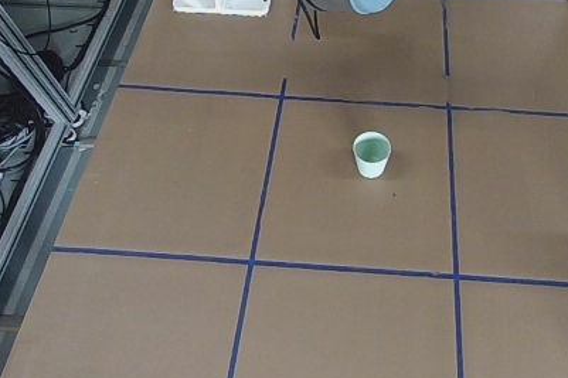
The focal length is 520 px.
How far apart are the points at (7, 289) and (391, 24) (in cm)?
160.2
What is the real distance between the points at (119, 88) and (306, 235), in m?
0.595
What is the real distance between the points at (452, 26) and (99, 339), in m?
1.066
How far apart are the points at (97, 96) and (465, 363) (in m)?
1.969
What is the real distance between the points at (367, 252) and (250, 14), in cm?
72.5
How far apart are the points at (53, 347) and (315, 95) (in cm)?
71.8
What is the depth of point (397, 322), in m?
0.957
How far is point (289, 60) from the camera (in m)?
1.321
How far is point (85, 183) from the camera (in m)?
1.116
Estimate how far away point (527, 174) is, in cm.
113.3
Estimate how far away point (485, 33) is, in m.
1.380
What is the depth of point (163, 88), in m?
1.267
